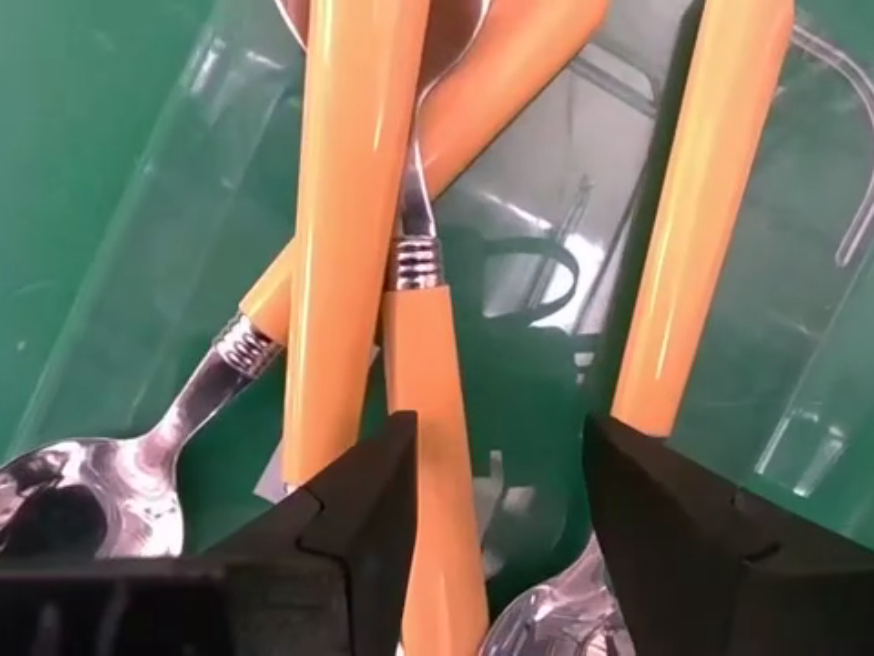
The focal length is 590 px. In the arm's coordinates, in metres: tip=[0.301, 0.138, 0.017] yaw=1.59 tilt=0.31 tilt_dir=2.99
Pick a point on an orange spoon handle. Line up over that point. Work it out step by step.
Orange spoon handle: pixel (745, 28)
Where the gripper would land: (494, 420)
Gap right in the image ≈ 0.044 m
Gap up in the image ≈ 0.073 m
Image right, in the arm's axes = (cos(yaw), sin(yaw)) = (cos(1.59), sin(1.59)) = (-0.019, 1.000)
Image up, in the arm's axes = (-sin(yaw), cos(yaw)) = (-1.000, -0.019)
Move = gap right · image right + gap up · image up = 0.044 · (-0.019, 1.000) + 0.073 · (-1.000, -0.019) = (-0.074, 0.043) m
Target = tip + move = (0.301, 0.138) + (-0.074, 0.043) = (0.227, 0.181) m
Distance to move = √((-0.074)² + 0.043²) = 0.086 m
Lined up already (within 0.02 m)? 0.086 ≥ 0.02, so no
